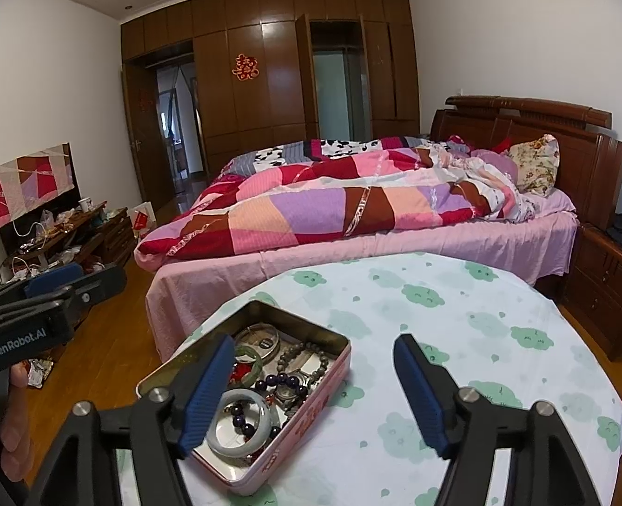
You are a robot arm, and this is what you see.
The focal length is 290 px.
**Question:** I want the one farther from the camera, the spot at pixel (441, 350) or the spot at pixel (333, 74).
**Answer:** The spot at pixel (333, 74).

**Question:** From the camera, how far is the spot at pixel (325, 360)? (Unit: inches)
**Answer:** 12 inches.

**Question:** Compute the depth of the spot at pixel (478, 387) in camera coordinates. (Unit: inches)
**Answer:** 10 inches.

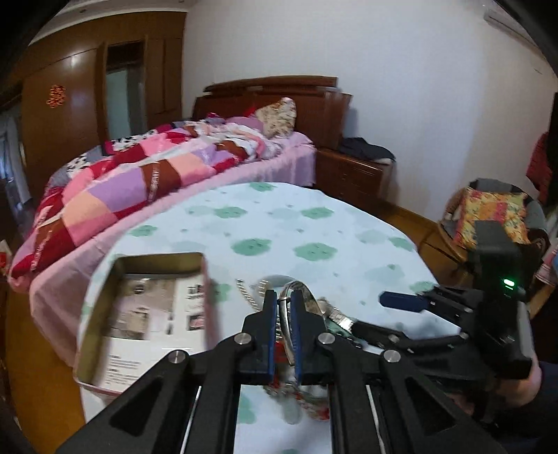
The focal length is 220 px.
**Question:** I want the one farther from the camera, the spot at pixel (153, 244) or the spot at pixel (413, 167).
**Answer:** The spot at pixel (413, 167).

**Question:** From the camera, how far is the spot at pixel (354, 264)? (Unit: inches)
**Answer:** 13 inches.

**Question:** Compute the depth of the spot at pixel (199, 269) in camera coordinates. (Unit: inches)
**Answer:** 12 inches.

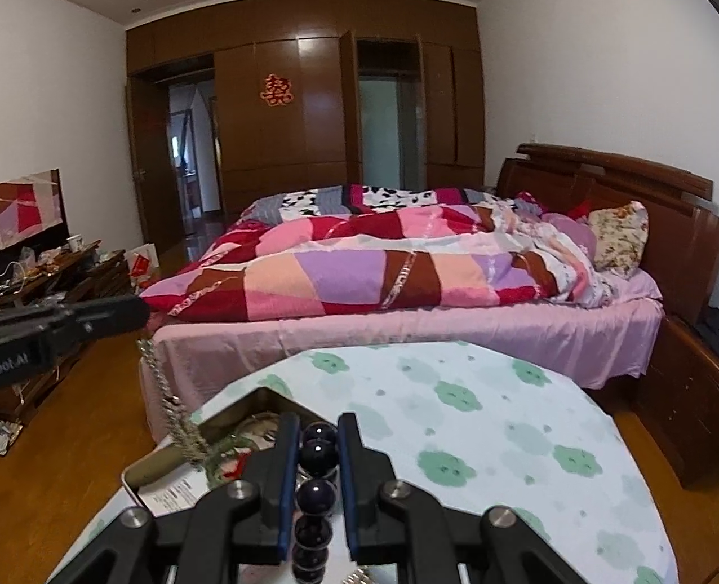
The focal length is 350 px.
**Question:** I want the one farther from the camera, the spot at pixel (318, 246) or the spot at pixel (501, 521).
**Answer:** The spot at pixel (318, 246).

**Question:** From the camera, how far is the spot at pixel (554, 482)? (Unit: inches)
**Answer:** 11 inches.

**Question:** Compute the depth of the spot at pixel (125, 158) in camera coordinates. (Unit: inches)
**Answer:** 101 inches.

